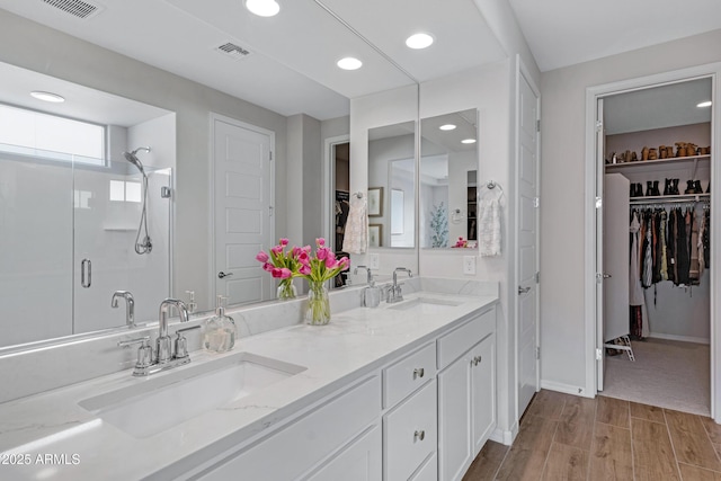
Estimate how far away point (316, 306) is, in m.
1.71
